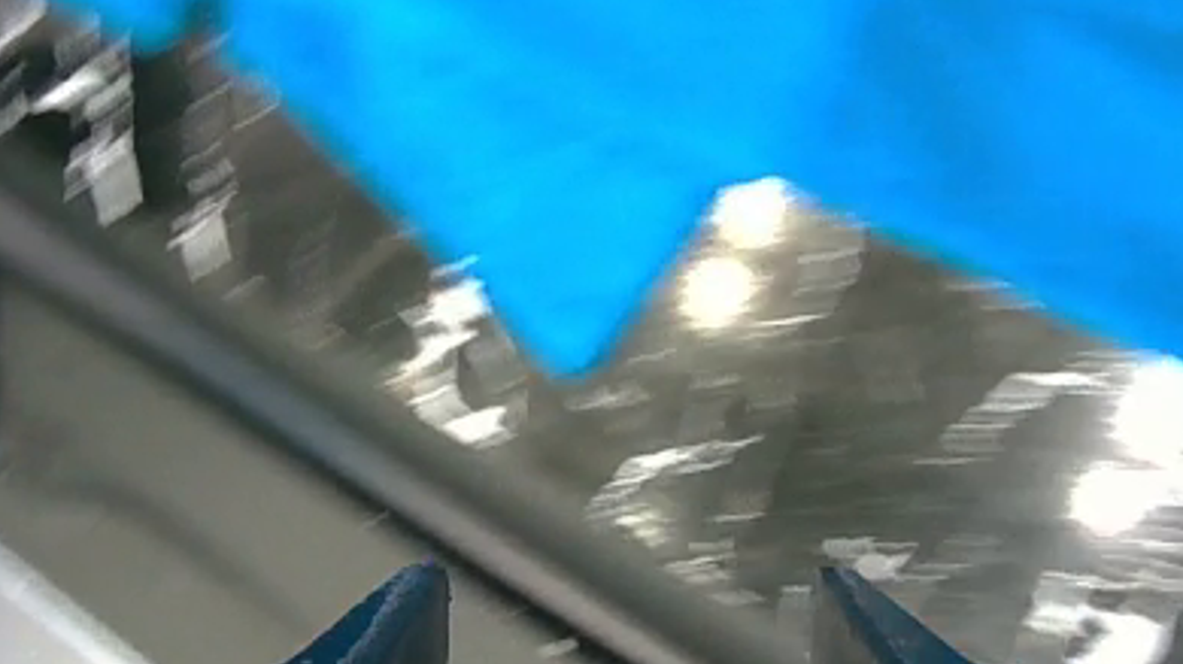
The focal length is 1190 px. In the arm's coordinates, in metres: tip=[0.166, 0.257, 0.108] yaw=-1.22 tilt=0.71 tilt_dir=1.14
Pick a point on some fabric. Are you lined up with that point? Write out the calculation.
Fabric: pixel (1178, 10)
Spot straight below the gripper: (898, 367)
Offset right in the image ≈ 0.041 m
Offset up in the image ≈ 0.066 m
Image right, in the arm's axes = (cos(yaw), sin(yaw)) = (cos(-1.22), sin(-1.22)) = (0.344, -0.939)
Image up, in the arm's axes = (-sin(yaw), cos(yaw)) = (0.939, 0.344)
Move = offset right * image right + offset up * image up = 0.041 * (0.344, -0.939) + 0.066 * (0.939, 0.344) = (0.076, -0.016) m
Goal = tip + move = (0.166, 0.257) + (0.076, -0.016) = (0.242, 0.241) m
Distance to move = sqrt(0.076^2 + (-0.016)^2) = 0.078 m
Lined up (within 0.02 m)? 0.078 >= 0.02, so no
